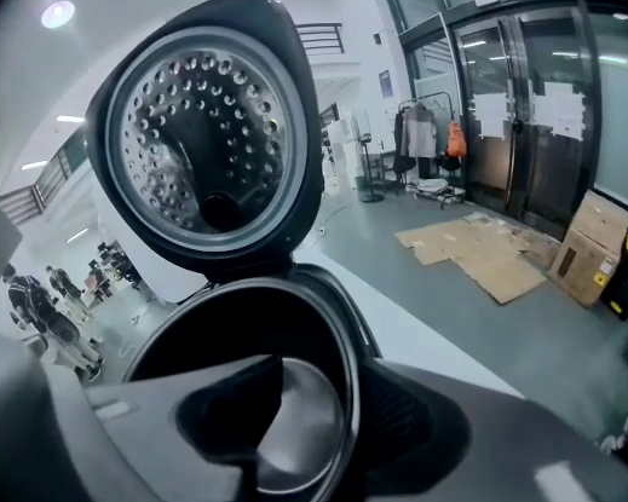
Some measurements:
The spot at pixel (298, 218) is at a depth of 18.8 centimetres.
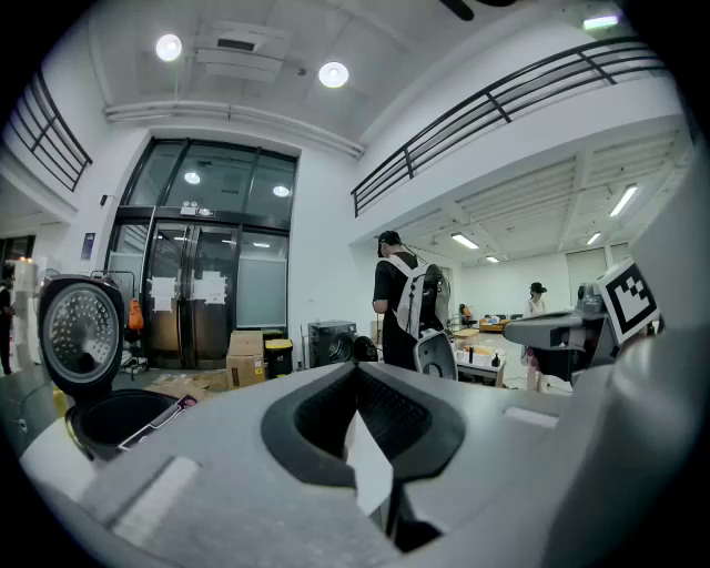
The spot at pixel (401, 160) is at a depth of 243.3 centimetres.
